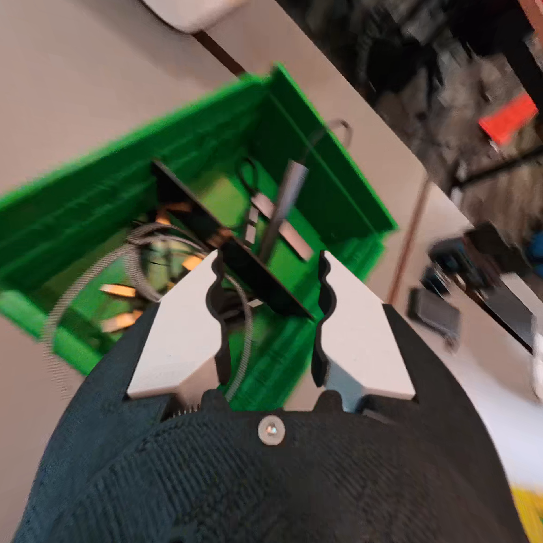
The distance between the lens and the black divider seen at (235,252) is 21.9 centimeters.
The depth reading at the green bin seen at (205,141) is 22.0 centimeters.
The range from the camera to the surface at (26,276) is 17.1 centimeters.
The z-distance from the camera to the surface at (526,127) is 283.9 centimeters.
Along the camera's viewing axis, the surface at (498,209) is 222.9 centimeters out.
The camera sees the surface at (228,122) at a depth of 22.3 centimeters.
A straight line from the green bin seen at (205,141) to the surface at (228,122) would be 3.0 centimeters long.
